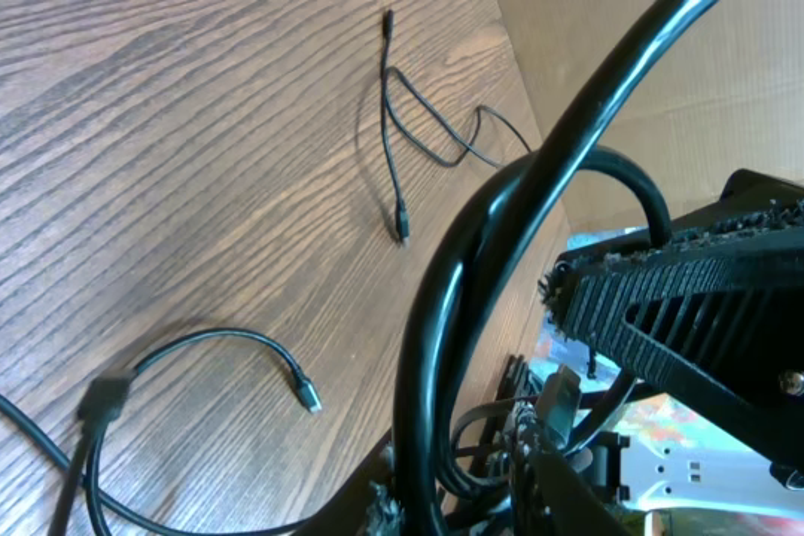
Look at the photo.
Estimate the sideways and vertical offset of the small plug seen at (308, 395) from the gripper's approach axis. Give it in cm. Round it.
left: 12 centimetres; down: 17 centimetres
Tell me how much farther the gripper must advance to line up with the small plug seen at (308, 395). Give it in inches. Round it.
roughly 8 inches
